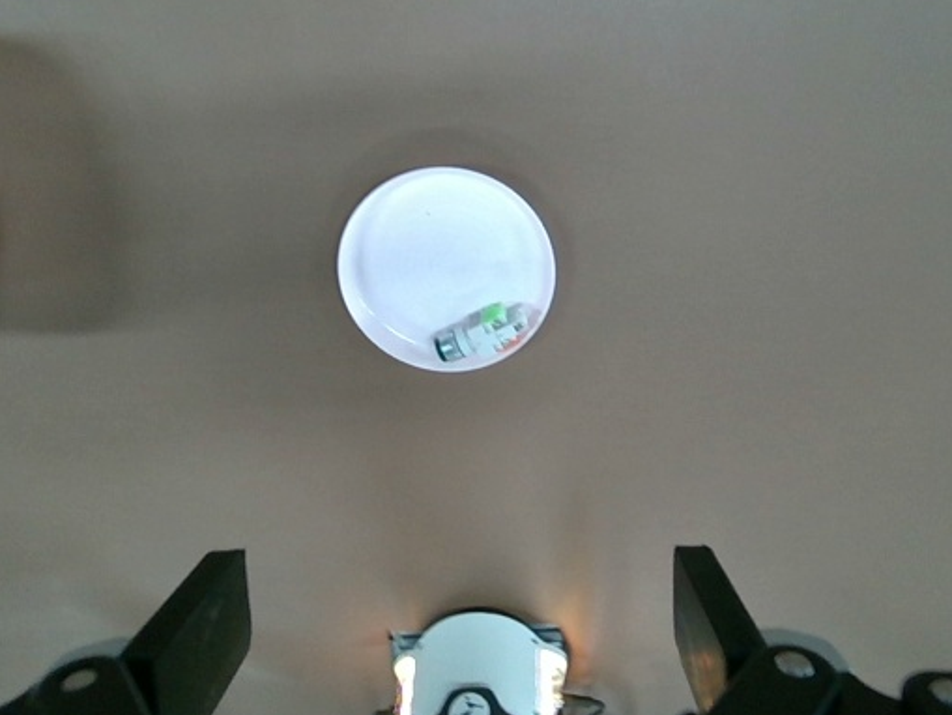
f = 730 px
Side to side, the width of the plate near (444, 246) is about 7in.
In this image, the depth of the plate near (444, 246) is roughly 25in.
